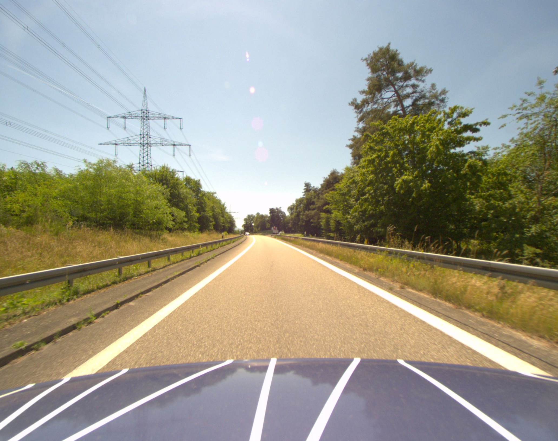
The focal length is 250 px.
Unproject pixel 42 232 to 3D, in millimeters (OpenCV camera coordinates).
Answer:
(-9933, 504, 10127)

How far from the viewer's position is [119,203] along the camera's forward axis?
58.0ft

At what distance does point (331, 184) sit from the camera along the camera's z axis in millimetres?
32859

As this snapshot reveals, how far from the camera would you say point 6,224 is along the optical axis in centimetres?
1102

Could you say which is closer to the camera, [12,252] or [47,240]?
[12,252]

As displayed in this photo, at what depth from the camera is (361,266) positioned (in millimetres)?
8905

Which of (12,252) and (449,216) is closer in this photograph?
(12,252)

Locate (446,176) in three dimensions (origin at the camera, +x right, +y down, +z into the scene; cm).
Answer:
(666, -172, 1007)

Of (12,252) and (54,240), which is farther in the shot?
(54,240)

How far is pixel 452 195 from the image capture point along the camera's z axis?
34.4ft

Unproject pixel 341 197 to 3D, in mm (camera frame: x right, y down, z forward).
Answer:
(5125, -1847, 20574)

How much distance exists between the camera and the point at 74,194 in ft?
50.2

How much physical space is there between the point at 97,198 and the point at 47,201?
240 cm

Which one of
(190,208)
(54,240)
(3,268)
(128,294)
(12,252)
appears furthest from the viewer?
(190,208)

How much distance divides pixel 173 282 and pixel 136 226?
1691 cm

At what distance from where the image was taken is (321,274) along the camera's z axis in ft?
29.6

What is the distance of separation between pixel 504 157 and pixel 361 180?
12571 mm

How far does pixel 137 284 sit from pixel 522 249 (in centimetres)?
1248

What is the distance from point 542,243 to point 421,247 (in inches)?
150

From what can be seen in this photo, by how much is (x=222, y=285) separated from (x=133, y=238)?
10.9 meters

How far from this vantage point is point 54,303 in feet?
16.6

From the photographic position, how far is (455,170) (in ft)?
38.2

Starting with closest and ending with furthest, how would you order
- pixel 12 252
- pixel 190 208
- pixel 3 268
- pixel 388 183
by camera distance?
pixel 3 268 < pixel 12 252 < pixel 388 183 < pixel 190 208
